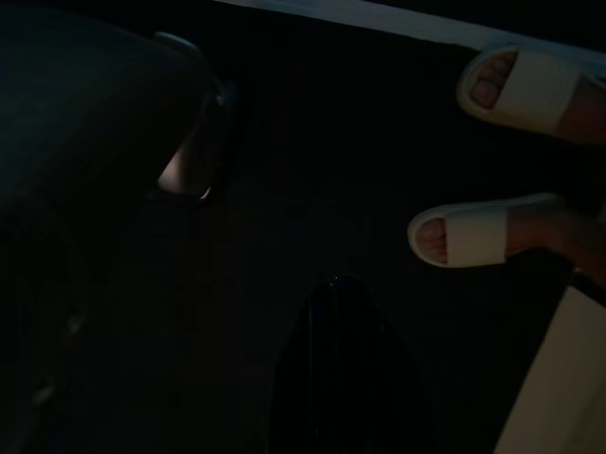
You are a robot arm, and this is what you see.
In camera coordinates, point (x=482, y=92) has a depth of 20.7 in.
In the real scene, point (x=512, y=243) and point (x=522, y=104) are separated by 7.5 in, point to point.
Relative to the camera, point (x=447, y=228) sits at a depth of 21.7 in.
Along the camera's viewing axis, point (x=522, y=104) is 20.4 in out.
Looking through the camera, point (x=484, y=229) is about 21.3 in away.
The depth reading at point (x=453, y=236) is 21.7 in.
